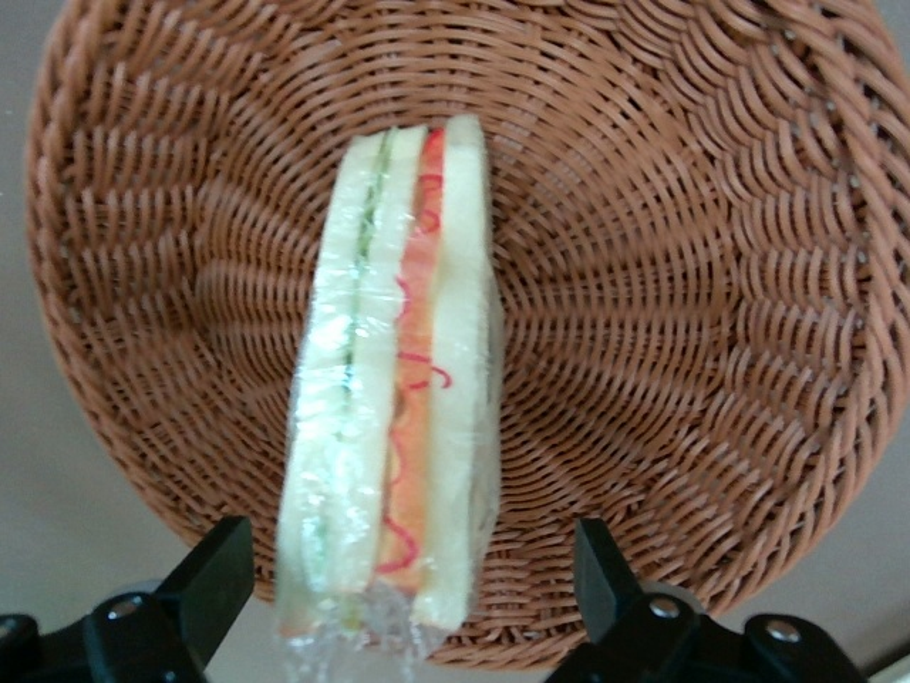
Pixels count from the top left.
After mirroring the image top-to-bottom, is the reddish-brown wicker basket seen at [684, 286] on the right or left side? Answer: right
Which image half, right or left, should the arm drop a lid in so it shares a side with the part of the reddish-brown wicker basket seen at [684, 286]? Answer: right
